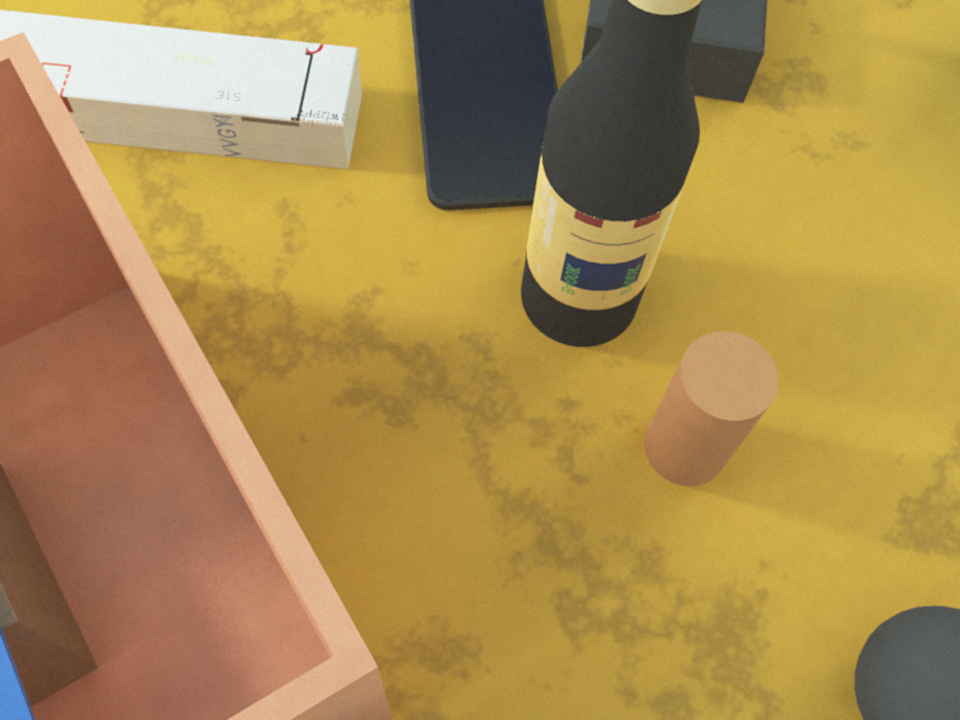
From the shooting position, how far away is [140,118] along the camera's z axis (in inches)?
21.51

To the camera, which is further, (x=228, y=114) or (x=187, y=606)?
(x=228, y=114)

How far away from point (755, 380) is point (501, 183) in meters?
0.189

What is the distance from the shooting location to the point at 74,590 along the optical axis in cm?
46.7

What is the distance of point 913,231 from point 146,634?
0.430 metres

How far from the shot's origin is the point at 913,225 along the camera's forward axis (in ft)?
1.867

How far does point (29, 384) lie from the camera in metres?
0.507

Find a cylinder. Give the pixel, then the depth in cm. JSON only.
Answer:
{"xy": [710, 407], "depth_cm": 42.9}

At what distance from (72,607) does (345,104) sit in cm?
27.1

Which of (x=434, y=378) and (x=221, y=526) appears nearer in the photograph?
(x=221, y=526)

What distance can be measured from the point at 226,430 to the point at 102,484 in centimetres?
19.3

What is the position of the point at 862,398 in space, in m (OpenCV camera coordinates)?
(0.187, 0.019, 0.525)

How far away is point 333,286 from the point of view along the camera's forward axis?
1.769ft

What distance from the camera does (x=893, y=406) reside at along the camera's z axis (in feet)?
1.718

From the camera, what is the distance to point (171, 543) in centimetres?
47.7

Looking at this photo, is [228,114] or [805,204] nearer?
[228,114]

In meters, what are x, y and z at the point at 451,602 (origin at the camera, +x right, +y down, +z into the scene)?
(-0.013, 0.107, 0.474)

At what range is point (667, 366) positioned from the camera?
0.528 metres
